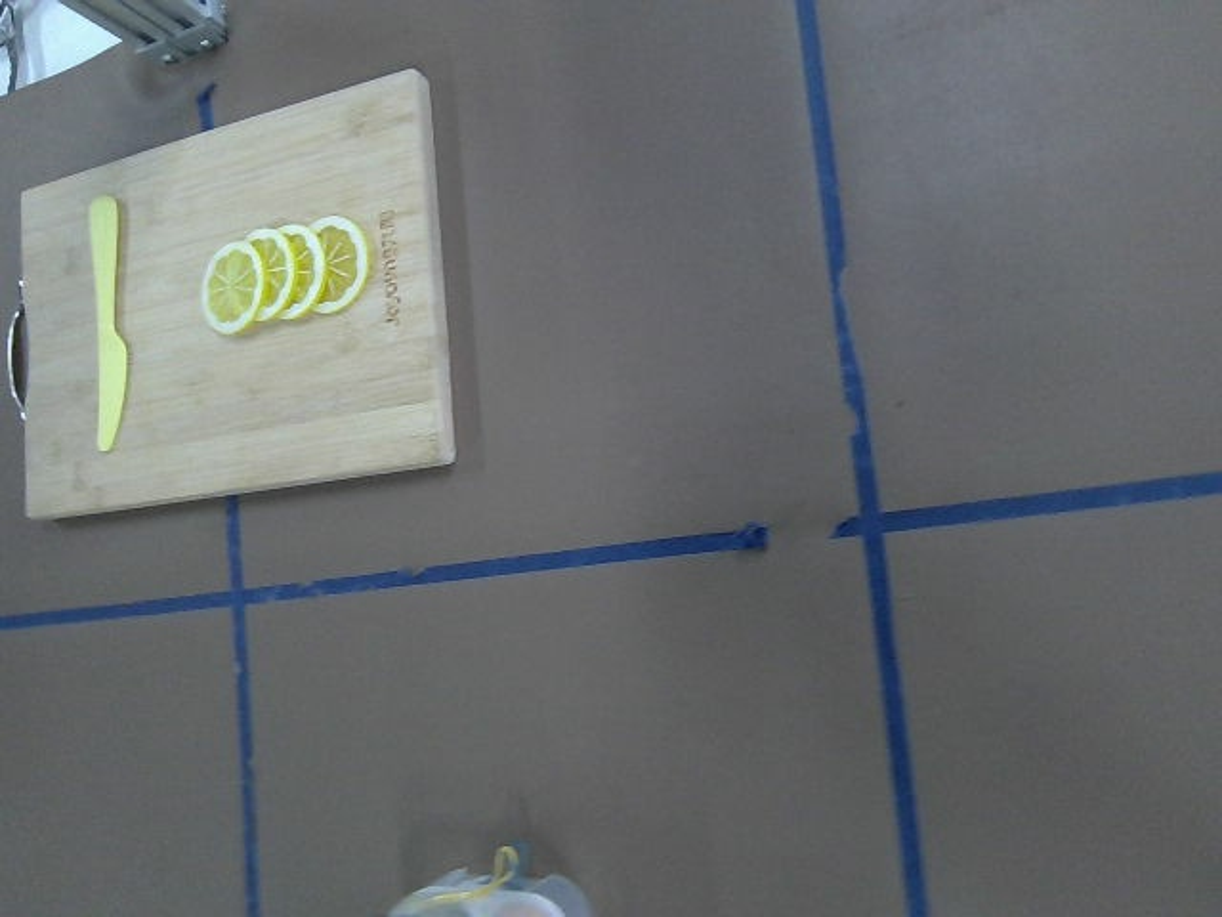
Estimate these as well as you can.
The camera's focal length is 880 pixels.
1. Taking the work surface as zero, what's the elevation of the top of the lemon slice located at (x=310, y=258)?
0.020 m.
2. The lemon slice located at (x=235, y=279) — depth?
0.558 m.
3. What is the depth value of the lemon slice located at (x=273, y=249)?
0.549 m.
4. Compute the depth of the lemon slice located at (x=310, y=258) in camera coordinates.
0.542 m.
